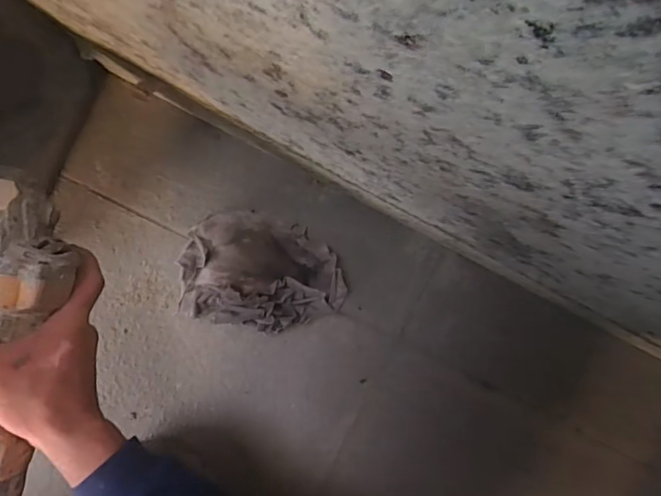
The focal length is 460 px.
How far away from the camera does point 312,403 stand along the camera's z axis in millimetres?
501

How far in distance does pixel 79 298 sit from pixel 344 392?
284mm

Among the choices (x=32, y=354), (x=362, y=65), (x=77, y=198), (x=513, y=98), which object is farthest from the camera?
(x=77, y=198)

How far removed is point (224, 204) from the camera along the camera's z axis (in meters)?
0.484

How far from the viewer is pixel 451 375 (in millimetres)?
504

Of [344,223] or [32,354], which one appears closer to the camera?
[32,354]

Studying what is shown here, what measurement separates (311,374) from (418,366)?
0.117m

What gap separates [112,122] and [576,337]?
616 millimetres

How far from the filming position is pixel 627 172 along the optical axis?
127 millimetres

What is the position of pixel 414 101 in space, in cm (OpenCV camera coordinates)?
(2.8, -4.9, 15.3)

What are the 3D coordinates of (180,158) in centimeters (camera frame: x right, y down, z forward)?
(-15.7, -9.3, 48.1)

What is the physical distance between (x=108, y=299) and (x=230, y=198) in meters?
0.167

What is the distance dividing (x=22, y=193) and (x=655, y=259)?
371 mm

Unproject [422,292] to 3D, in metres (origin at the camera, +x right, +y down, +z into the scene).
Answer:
(0.101, 0.049, 0.502)

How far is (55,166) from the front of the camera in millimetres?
464

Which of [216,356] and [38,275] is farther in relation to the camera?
[216,356]

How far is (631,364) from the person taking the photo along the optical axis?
49.1cm

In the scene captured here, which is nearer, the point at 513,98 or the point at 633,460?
the point at 513,98

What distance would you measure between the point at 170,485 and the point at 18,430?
0.352ft

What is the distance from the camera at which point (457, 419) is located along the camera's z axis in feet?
1.642

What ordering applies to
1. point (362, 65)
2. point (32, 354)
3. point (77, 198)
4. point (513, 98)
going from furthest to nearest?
1. point (77, 198)
2. point (32, 354)
3. point (362, 65)
4. point (513, 98)

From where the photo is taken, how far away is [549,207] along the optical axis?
0.623 ft

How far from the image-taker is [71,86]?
0.421m
